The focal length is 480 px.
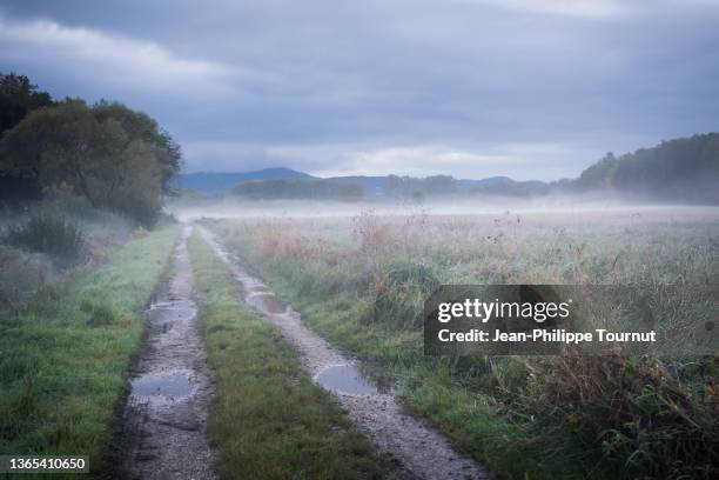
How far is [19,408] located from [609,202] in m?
69.2

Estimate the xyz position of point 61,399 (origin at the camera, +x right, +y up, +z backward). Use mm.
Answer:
(-4802, -2567, -7715)

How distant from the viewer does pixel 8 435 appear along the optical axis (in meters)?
6.45

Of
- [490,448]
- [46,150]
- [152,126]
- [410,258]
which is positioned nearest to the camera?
[490,448]

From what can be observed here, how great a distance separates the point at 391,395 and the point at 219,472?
3.62 m

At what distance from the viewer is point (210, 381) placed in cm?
907

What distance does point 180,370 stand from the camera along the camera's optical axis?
9750 mm

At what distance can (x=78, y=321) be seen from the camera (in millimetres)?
12086

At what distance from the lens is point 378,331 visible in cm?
1195

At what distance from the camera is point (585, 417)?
6.20 m

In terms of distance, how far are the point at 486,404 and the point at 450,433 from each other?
0.98m

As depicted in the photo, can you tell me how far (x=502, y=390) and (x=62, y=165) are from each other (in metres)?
38.7

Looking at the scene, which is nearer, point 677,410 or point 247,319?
point 677,410

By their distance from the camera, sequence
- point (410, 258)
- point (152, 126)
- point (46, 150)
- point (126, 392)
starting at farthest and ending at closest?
1. point (152, 126)
2. point (46, 150)
3. point (410, 258)
4. point (126, 392)

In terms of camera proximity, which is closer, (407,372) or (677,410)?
(677,410)

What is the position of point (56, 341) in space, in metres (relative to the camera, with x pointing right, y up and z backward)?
(-6.49, -2.18, -10.27)

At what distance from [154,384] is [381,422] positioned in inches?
175

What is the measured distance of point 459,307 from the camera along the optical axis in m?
10.8

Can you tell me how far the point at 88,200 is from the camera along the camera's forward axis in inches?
1516

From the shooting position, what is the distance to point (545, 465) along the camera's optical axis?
606 cm

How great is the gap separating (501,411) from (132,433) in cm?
552

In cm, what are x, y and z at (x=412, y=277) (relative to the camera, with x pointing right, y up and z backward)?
(153, -106, -1366)

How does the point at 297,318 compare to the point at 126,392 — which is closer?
the point at 126,392
